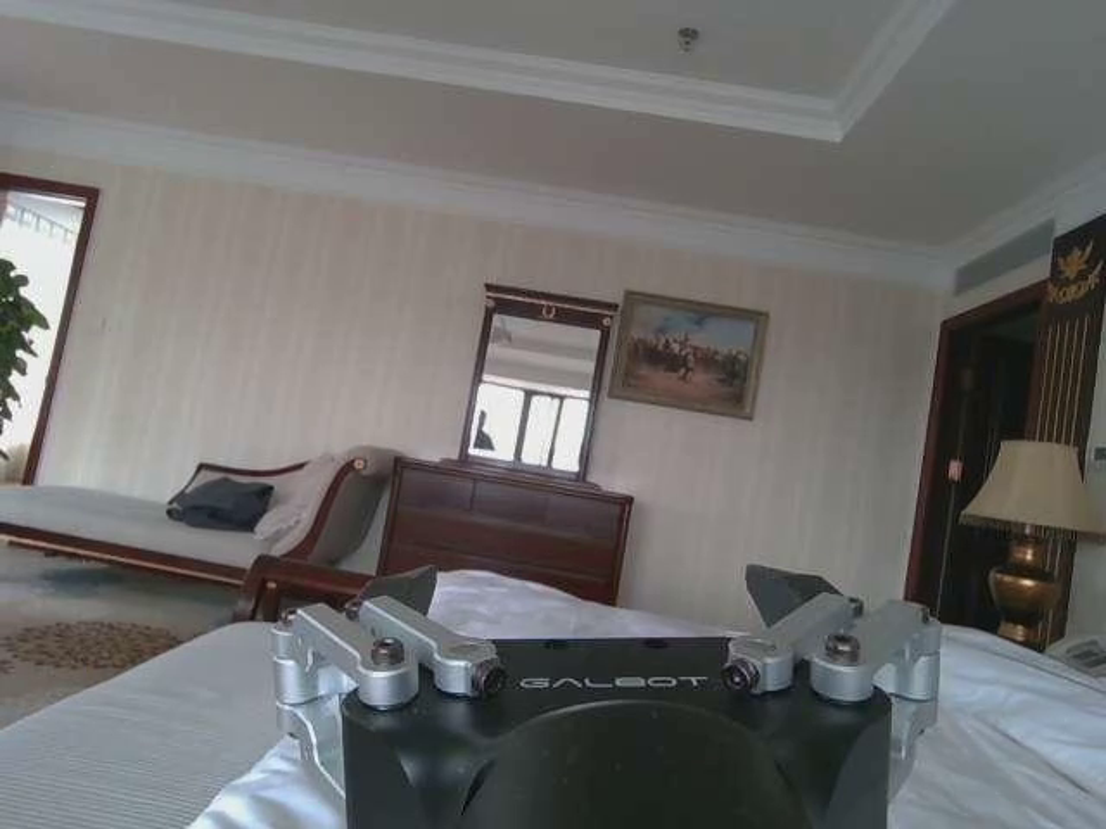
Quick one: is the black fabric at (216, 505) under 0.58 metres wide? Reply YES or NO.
YES.
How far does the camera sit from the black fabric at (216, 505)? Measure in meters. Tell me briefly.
The black fabric at (216, 505) lies at roughly 3.19 metres from the camera.
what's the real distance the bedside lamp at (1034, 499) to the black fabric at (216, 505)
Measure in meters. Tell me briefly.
Going straight from the bedside lamp at (1034, 499) to the black fabric at (216, 505) covers 3.34 metres.
